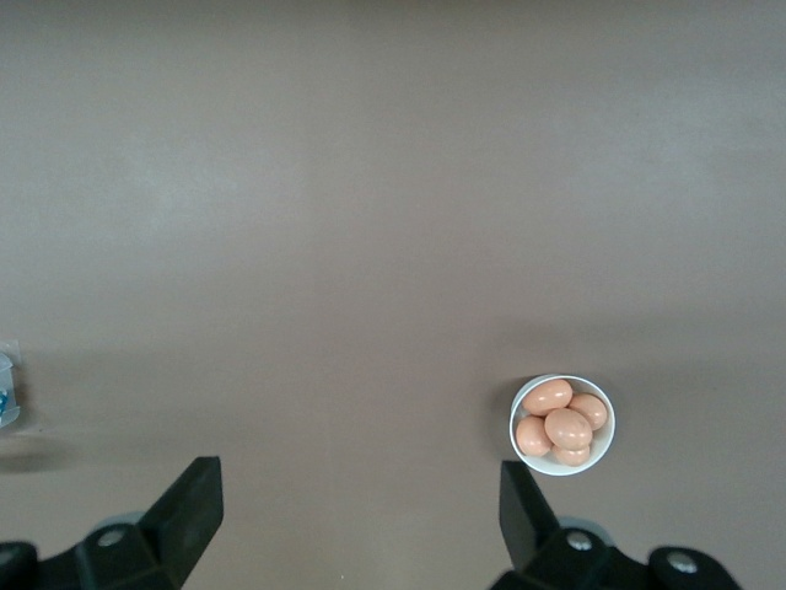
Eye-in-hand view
Horizontal side of the fingertips where the egg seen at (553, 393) appears: right
Decreasing the gripper's distance from the bowl seen at (544, 464) requires a lateral move to the right.
